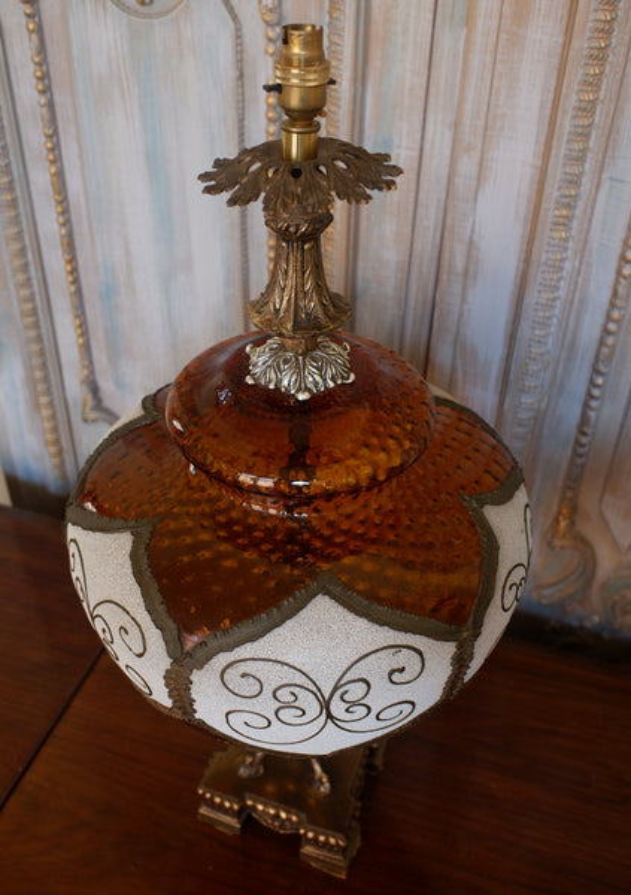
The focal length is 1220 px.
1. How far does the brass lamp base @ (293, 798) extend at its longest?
~137 mm
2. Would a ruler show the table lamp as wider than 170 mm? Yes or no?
Yes
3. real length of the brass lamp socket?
~83 mm
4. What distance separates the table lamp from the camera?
~815 mm
